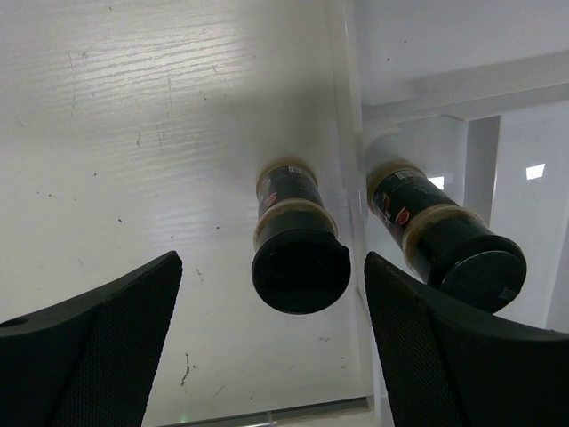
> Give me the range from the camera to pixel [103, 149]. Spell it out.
nine inches
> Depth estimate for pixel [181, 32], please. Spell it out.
eight inches
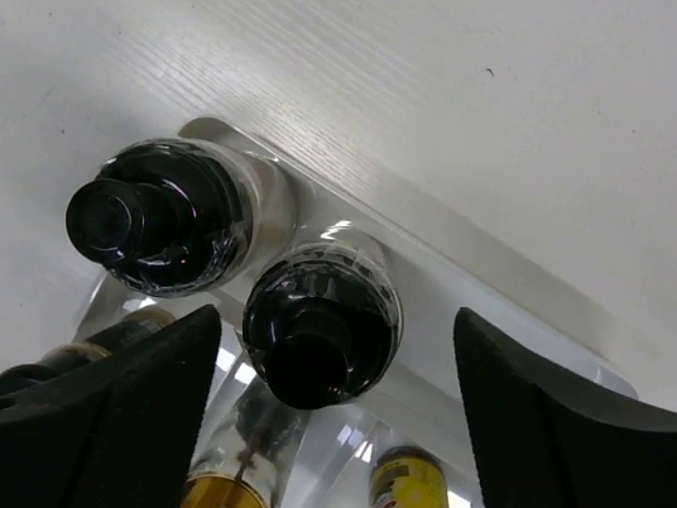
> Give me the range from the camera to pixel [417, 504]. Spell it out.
nine inches
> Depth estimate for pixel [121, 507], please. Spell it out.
four inches
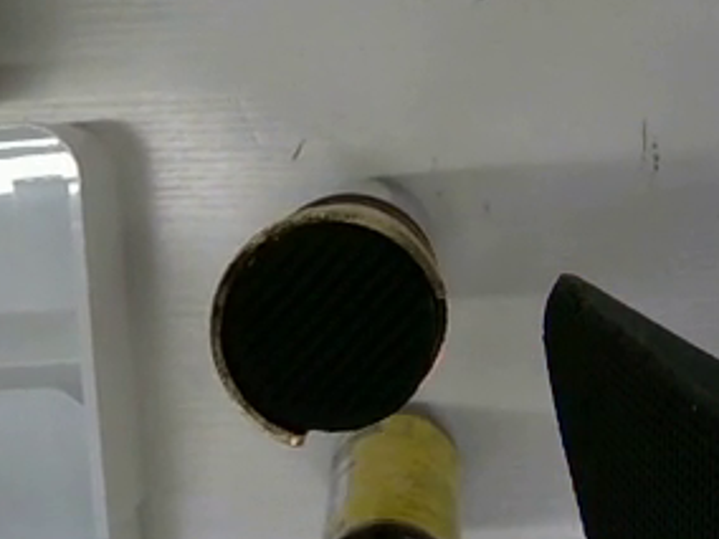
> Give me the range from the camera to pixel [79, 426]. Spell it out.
fourteen inches
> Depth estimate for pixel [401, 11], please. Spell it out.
thirteen inches
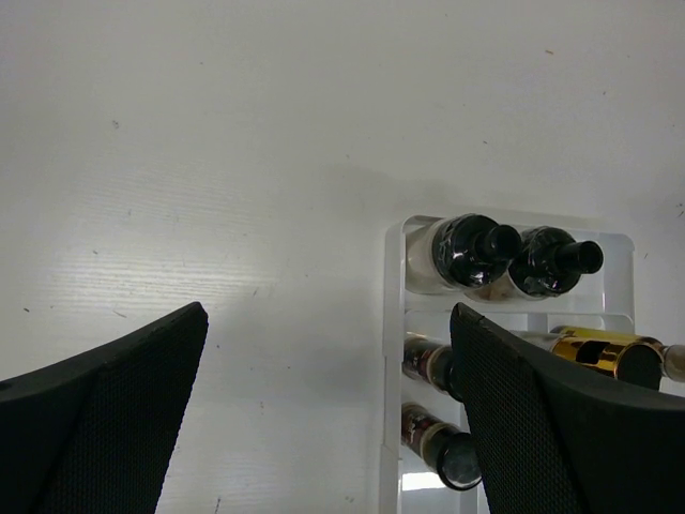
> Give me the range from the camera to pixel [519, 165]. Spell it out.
eighteen inches
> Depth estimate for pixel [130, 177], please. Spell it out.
fifteen inches
